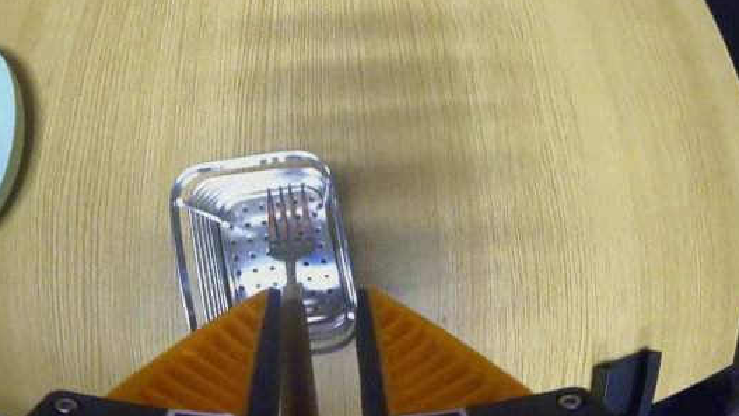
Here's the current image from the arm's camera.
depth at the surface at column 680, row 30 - 352 mm
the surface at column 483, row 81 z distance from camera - 327 mm
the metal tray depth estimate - 284 mm
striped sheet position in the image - No striped sheet in this image
